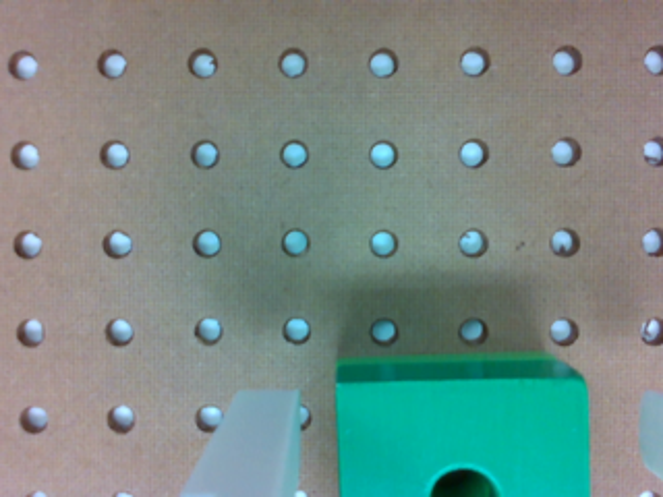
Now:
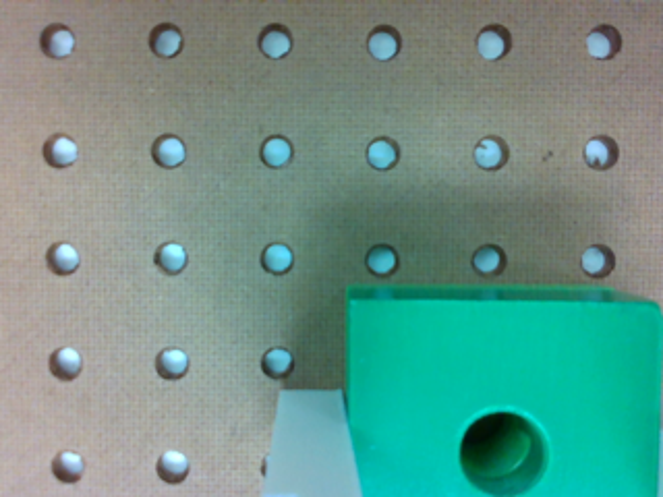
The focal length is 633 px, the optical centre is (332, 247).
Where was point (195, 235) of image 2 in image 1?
[229, 311]
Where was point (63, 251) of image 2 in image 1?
[119, 325]
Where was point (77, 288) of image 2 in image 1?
[131, 357]
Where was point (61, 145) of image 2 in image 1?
[117, 239]
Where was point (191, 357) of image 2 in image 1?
[225, 413]
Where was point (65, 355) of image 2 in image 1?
[120, 412]
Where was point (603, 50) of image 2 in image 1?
[566, 157]
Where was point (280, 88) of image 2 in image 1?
[299, 191]
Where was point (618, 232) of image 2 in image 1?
[580, 308]
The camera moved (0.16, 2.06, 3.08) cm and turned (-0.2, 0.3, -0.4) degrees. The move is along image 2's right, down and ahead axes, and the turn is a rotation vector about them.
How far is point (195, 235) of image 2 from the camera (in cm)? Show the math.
Same point in image 1: (229, 311)
Lens distortion: small
With the camera's turn undone = (229, 311) rotated by (0.2, -0.3, 0.4) degrees = (225, 308)
Disparity in y = 308 - 235 = 73 px
Pixels from centre = 308 - 247 = 61 px
Depth = (focal length * move down - pixels from centre * move ahead) / disparity = (633 * 2.06 - 61 * 3.08) / 73 = (1303.98 - 187.88) / 73 = 1116.1 / 73 = 15.3 cm
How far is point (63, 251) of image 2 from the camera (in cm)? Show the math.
Same point in image 1: (119, 325)
Lens distortion: small
With the camera's turn undone = (119, 325) rotated by (0.2, -0.3, 0.4) degrees = (115, 321)
Disparity in y = 321 - 251 = 70 px
Pixels from centre = 321 - 247 = 74 px
Depth = (focal length * move down - pixels from centre * move ahead) / disparity = (633 * 2.06 - 74 * 3.08) / 70 = (1303.98 - 227.92) / 70 = 1076.06 / 70 = 15.4 cm
